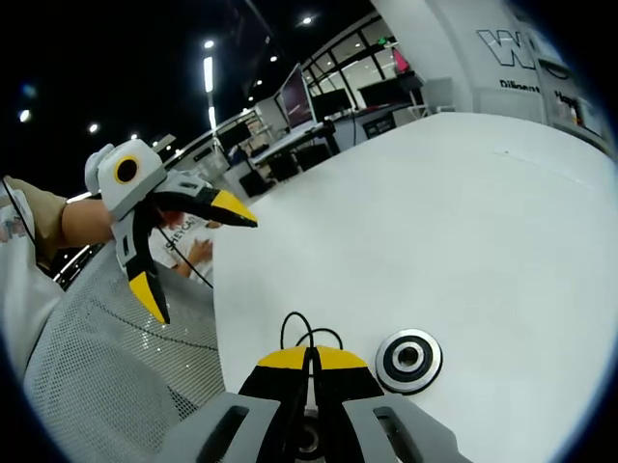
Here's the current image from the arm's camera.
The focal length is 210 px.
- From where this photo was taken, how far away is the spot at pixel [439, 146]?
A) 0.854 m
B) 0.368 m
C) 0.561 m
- B
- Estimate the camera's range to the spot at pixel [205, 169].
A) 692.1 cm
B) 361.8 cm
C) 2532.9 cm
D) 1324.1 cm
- B
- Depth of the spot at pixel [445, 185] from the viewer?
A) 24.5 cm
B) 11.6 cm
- A
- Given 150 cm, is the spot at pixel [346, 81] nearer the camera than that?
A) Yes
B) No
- B
